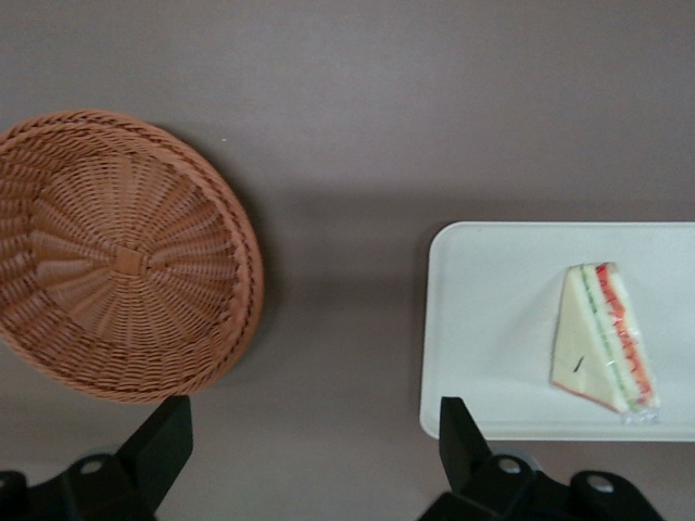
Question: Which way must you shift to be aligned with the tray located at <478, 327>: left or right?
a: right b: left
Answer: a

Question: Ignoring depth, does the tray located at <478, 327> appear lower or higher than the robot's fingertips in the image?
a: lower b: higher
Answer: b

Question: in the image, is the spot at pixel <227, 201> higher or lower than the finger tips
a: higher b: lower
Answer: a

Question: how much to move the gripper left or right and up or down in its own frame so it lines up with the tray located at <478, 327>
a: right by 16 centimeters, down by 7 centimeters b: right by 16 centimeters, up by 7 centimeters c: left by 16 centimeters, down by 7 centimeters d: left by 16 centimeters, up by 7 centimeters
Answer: a

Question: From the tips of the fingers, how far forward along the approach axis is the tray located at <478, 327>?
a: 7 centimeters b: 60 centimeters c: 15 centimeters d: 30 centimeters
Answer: d

